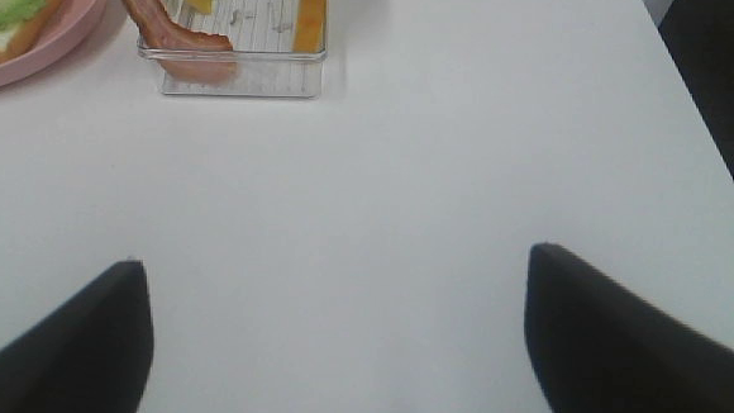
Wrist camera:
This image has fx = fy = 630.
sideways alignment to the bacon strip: 112mm left
